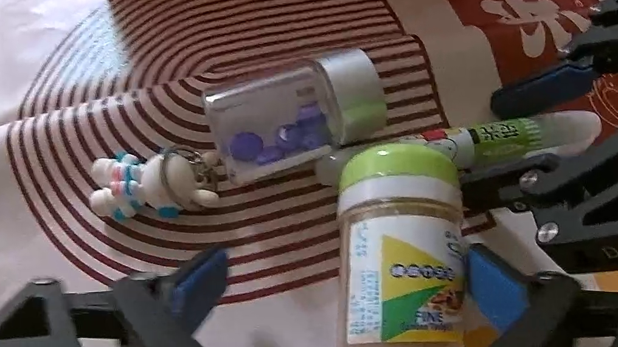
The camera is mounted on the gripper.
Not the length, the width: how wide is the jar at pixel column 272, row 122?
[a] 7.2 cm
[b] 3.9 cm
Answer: b
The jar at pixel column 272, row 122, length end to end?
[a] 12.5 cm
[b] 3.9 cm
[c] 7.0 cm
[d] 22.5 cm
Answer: c
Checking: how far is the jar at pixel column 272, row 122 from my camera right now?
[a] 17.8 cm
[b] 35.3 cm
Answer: a
